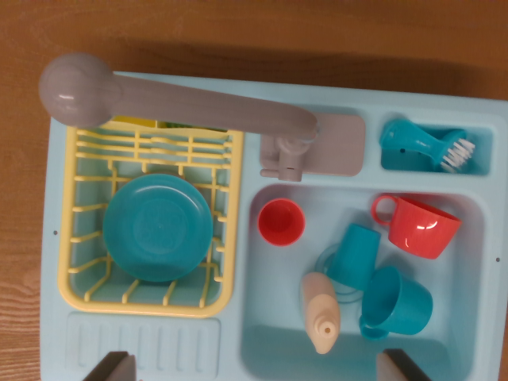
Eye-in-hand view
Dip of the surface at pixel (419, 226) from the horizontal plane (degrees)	27
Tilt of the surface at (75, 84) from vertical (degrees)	85
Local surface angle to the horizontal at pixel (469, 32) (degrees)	0
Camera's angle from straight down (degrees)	1
